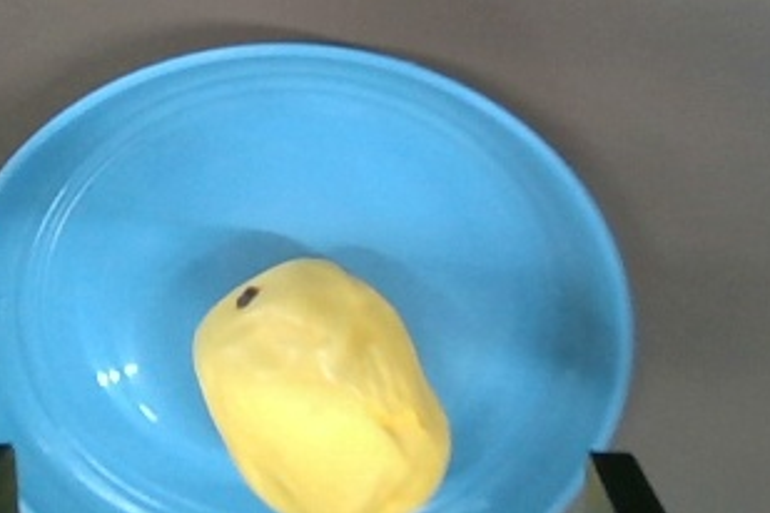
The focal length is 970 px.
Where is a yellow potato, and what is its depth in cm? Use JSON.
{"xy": [330, 417], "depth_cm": 25.6}
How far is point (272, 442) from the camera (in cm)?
25.9
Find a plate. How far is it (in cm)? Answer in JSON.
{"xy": [208, 168], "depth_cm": 27.9}
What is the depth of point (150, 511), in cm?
31.5
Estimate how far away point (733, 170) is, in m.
0.287
